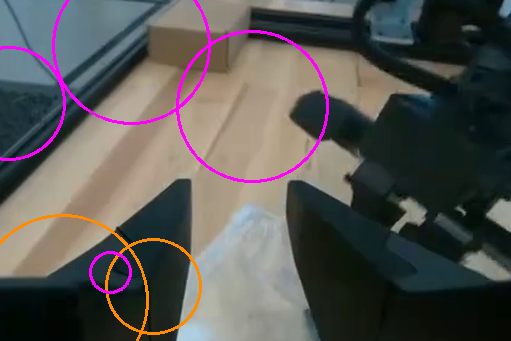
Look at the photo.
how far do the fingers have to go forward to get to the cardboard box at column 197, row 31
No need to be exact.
15 in
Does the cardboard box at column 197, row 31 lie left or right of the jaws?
Left
